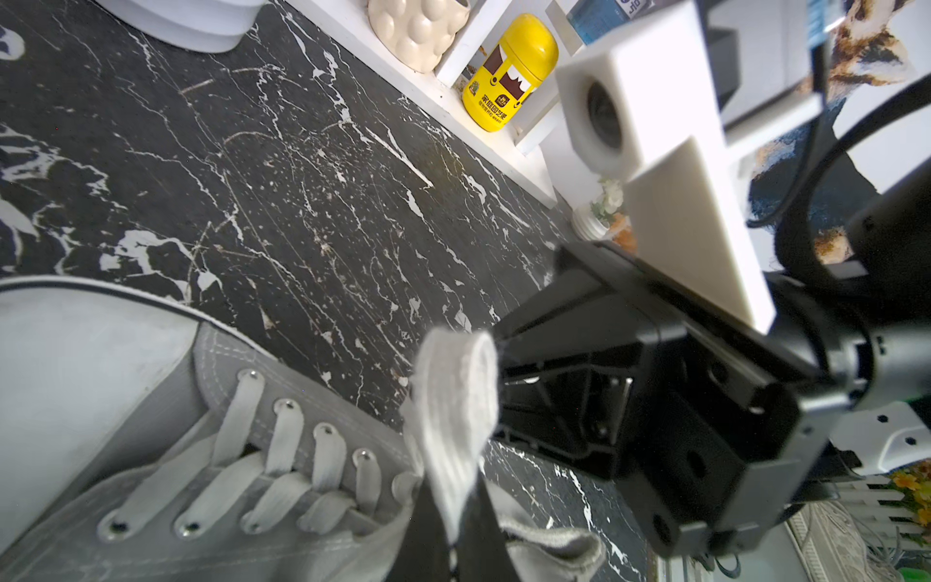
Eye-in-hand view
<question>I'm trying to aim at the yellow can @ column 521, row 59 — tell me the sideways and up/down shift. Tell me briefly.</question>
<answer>Approximately 7.8 cm right and 13.5 cm up.</answer>
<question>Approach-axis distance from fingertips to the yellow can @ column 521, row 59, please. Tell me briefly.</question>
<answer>Approx. 38.8 cm.</answer>
